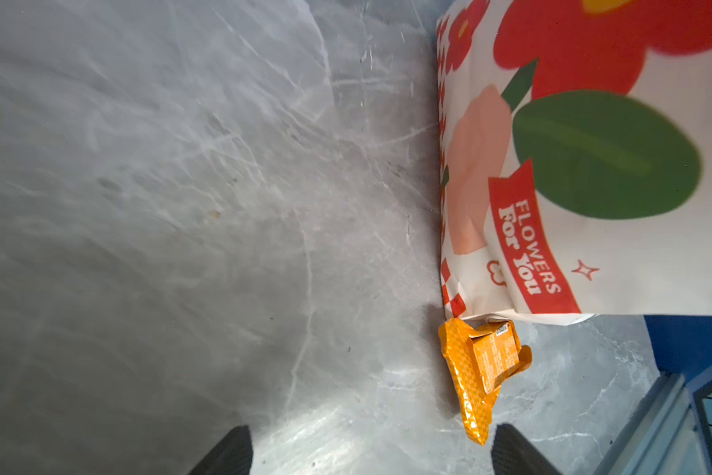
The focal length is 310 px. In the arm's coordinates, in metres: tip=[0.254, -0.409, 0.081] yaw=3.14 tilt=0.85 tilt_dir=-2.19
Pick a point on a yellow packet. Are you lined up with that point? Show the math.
Yellow packet: pixel (483, 356)
Where the gripper would land if lowered vertically: (297, 406)
Offset right in the picture ≈ 0.112 m
Offset up in the picture ≈ 0.018 m
Picture right, in the arm's axes = (cos(yaw), sin(yaw)) = (cos(3.14), sin(3.14)) = (-1.000, 0.002)
Picture up, in the arm's axes = (-sin(yaw), cos(yaw)) = (-0.002, -1.000)
Move = offset right × picture right + offset up × picture up = 0.112 × (-1.000, 0.002) + 0.018 × (-0.002, -1.000) = (-0.112, -0.018) m
New position = tip + move = (0.254, -0.409) + (-0.112, -0.018) = (0.142, -0.427) m
Distance to move = √((-0.112)² + (-0.018)²) = 0.113 m
Lined up (within 0.02 m)? 0.113 ≥ 0.02, so no
